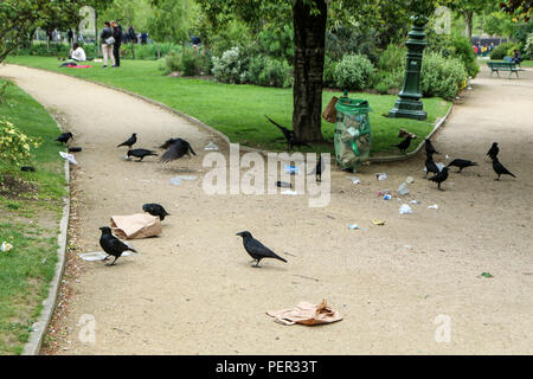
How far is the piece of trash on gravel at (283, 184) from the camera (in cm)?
1182.0
